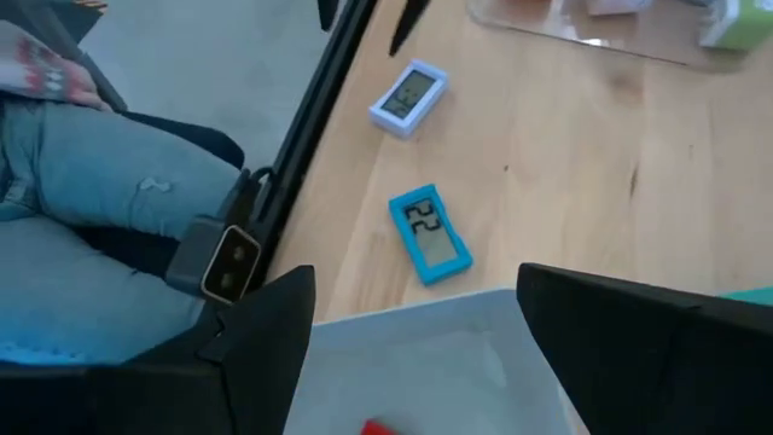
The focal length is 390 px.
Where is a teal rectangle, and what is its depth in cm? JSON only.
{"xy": [430, 236], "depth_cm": 26.2}
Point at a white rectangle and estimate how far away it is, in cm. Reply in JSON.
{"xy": [408, 96], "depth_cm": 30.9}
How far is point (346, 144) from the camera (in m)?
0.31
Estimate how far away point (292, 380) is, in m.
0.09
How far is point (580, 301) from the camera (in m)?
0.08
